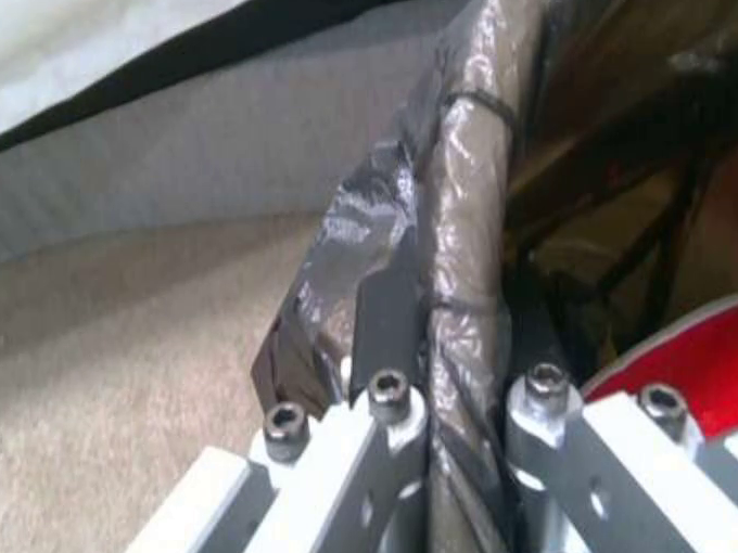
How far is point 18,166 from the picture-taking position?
1.865 feet

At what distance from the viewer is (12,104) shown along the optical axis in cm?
41.4

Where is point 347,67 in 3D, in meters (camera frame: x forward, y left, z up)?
(0.501, 0.019, 0.148)

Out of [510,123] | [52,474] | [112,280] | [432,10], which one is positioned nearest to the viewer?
[510,123]

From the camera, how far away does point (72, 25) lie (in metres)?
0.380

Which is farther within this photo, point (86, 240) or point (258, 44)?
point (86, 240)

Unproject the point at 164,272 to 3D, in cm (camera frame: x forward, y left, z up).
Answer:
(63.2, 23.6, 0.4)

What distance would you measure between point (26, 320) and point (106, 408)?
15.1cm

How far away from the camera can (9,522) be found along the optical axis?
1.796ft

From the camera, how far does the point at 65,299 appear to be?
0.641 m

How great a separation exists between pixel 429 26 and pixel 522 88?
40.6 centimetres

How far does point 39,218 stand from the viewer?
2.072 feet

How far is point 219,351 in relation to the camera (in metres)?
0.582

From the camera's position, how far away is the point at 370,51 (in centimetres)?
49.2

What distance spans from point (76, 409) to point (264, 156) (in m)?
0.281

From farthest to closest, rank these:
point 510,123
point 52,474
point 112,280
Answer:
point 112,280, point 52,474, point 510,123

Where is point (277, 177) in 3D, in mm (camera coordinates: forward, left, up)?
(591, 100, 82)

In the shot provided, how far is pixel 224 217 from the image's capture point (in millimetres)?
644

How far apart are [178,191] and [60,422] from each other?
0.717ft

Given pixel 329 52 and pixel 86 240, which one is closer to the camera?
pixel 329 52

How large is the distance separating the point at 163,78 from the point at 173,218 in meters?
0.175

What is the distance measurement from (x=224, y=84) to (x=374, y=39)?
14.8 centimetres

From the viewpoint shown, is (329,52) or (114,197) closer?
(329,52)
